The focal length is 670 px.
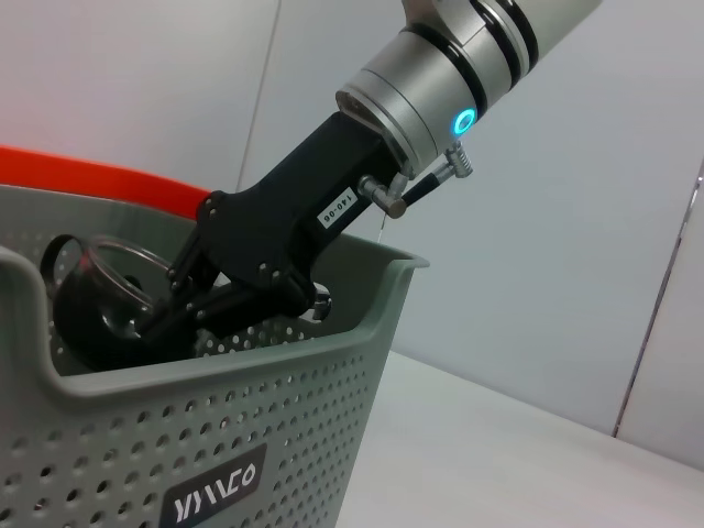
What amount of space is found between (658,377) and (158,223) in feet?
2.123

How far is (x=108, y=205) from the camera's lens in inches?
18.97

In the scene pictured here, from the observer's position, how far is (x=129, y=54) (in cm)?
51.0

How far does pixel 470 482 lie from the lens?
594 mm

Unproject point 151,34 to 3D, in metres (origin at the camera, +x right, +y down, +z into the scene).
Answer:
(-0.150, -0.181, 0.522)

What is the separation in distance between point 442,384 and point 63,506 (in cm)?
72.5

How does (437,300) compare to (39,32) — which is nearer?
(39,32)

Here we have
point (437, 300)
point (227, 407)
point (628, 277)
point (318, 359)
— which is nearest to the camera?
point (227, 407)

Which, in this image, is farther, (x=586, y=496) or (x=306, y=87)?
(x=306, y=87)

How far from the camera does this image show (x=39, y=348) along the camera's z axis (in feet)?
0.538

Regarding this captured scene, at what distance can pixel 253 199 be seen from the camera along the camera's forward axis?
0.338 m

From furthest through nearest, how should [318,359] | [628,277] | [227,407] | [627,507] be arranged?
[628,277] > [627,507] > [318,359] > [227,407]

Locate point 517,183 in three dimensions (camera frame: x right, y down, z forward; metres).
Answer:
(0.237, -0.117, 0.922)

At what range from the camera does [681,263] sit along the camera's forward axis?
82.4 cm

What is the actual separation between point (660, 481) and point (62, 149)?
2.215 feet

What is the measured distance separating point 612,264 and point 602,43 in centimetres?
28.6

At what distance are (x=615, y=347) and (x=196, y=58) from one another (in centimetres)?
61.7

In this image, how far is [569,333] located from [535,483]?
30.3 centimetres

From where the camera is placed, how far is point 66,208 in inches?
18.00

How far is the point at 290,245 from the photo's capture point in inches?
12.93

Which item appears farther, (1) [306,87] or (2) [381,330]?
(1) [306,87]

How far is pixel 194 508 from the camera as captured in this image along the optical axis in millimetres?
243

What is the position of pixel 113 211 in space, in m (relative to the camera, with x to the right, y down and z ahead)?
(-0.167, -0.041, 0.486)
